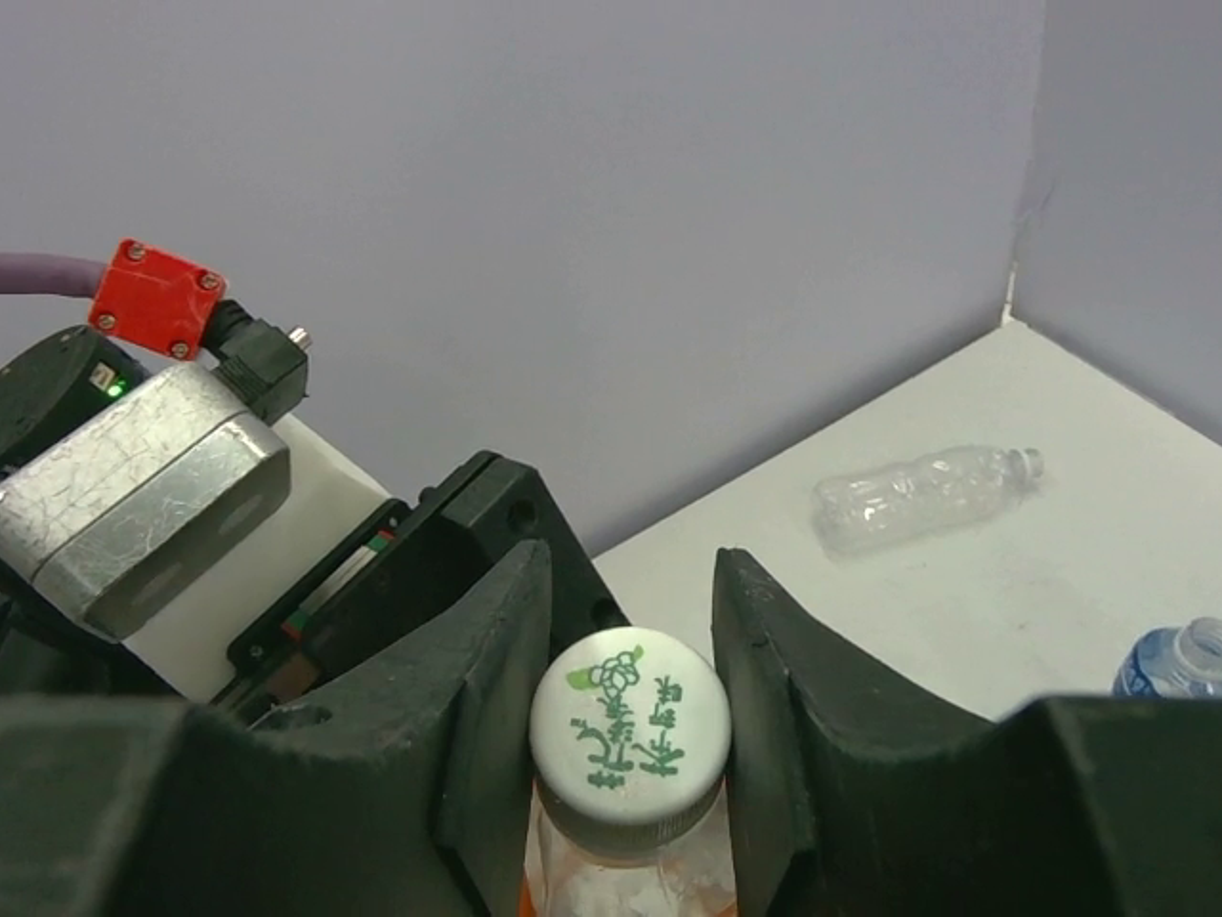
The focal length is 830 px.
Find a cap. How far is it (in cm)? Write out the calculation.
Pixel: (627, 711)
Edges: (612, 629), (651, 851)
Size in pixels = √((651 − 612)² + (851 − 629)²) = 225 px
Real size ≈ 3.1 cm
Depth = focal length × real size ÷ size in pixels = 830 × 3.1 ÷ 225 = 11.4 cm
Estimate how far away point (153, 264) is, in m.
0.149
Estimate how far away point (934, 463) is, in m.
0.789
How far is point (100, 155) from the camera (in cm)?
43.8
